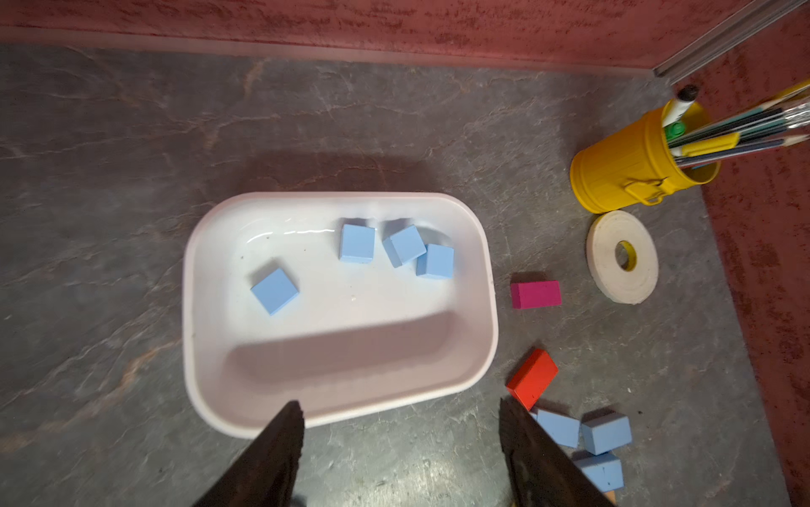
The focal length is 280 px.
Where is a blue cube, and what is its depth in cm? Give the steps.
Location: (274, 291)
Edge pixels: (265, 278), (285, 304)
Apparent span = √((285 − 265)² + (304 − 278)²) = 33 px
Real span ≈ 2.8 cm
Depth = focal length × real span / apparent span = 280 × 2.8 / 33 = 23.8 cm
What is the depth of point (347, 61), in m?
0.328
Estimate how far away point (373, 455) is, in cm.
27.4
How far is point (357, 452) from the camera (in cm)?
27.0
